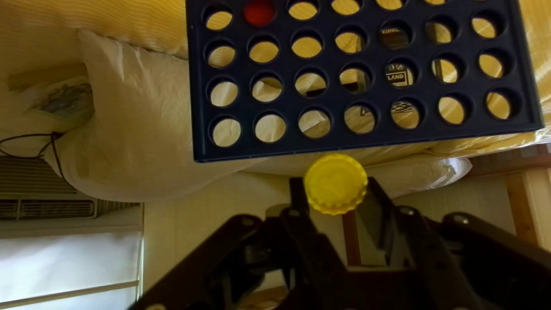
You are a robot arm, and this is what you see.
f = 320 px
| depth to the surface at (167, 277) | 92 mm |
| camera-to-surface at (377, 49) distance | 240 mm |
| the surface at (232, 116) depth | 241 mm |
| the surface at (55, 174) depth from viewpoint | 1106 mm |
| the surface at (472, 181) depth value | 1565 mm |
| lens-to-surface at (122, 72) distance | 450 mm |
